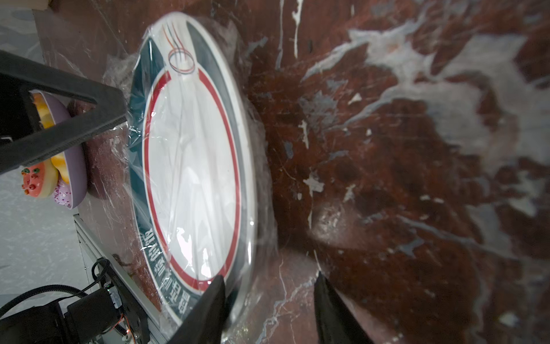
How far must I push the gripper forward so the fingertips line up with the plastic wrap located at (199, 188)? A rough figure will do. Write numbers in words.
Five centimetres.
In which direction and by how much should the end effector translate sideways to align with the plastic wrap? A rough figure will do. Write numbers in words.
Five centimetres to the left.
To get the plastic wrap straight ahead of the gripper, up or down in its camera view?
Up.
